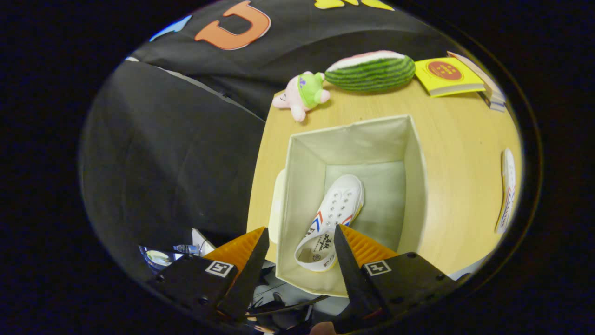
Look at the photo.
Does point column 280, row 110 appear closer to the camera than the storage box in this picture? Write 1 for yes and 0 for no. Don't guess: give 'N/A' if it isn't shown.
0
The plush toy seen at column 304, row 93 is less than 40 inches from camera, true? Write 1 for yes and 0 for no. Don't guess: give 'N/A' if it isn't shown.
1
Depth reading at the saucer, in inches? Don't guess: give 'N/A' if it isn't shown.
N/A
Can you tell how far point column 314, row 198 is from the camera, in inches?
Roughly 12.1 inches from the viewpoint.
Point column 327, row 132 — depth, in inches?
I'd say 9.2 inches.
